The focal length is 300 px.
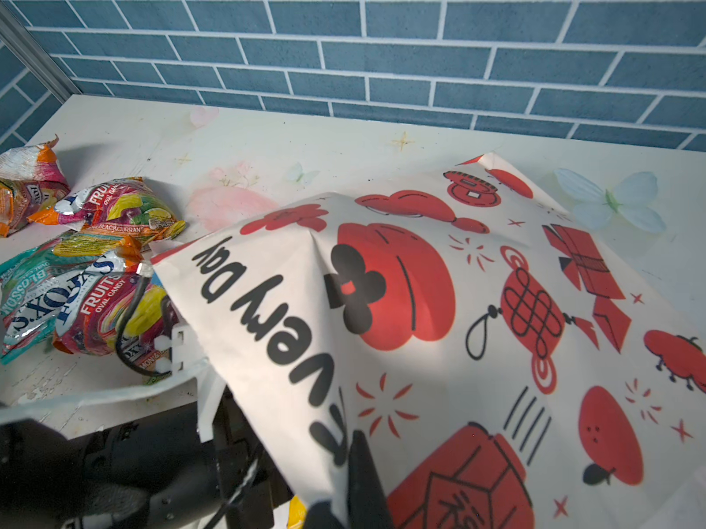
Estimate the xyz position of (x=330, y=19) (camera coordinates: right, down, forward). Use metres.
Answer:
(-0.028, -0.280, 0.375)

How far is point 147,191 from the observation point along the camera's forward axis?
0.368 metres

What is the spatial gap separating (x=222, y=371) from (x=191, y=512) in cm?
9.6

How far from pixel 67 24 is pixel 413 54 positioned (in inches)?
21.66

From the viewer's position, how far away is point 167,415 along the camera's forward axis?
0.497 feet

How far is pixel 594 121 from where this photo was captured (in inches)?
15.27

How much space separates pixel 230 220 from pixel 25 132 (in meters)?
0.510

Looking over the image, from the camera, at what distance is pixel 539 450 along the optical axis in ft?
0.422

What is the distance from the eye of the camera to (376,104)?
1.462ft

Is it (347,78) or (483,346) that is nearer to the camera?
(483,346)

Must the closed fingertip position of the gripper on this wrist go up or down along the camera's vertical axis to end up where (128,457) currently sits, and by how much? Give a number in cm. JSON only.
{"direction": "down", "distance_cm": 2.9}

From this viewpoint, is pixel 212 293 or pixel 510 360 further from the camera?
pixel 510 360

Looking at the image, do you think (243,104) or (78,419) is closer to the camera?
(78,419)

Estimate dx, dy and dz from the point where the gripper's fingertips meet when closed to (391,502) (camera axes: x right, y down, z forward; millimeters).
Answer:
(16, 20, 4)

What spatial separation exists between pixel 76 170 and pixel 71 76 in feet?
0.824

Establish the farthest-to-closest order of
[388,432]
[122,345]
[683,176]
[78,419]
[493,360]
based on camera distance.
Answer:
[683,176], [78,419], [122,345], [493,360], [388,432]

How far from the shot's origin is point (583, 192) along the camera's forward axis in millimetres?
347

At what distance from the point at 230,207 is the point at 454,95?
1.071 feet

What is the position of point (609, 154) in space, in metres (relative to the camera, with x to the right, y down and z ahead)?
(0.307, -0.123, 0.372)

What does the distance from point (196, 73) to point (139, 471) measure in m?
0.542

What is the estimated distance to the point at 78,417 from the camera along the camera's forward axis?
286 millimetres

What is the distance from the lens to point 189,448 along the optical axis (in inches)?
5.40

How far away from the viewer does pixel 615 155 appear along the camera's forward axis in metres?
0.371

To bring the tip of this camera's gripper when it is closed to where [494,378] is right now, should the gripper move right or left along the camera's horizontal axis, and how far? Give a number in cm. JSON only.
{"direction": "right", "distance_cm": 6.6}

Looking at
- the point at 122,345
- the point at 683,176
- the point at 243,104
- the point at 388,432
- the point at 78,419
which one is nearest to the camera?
the point at 388,432

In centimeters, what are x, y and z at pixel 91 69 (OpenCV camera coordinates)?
(-47.3, -32.9, 53.8)

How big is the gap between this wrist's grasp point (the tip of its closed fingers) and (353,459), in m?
0.017
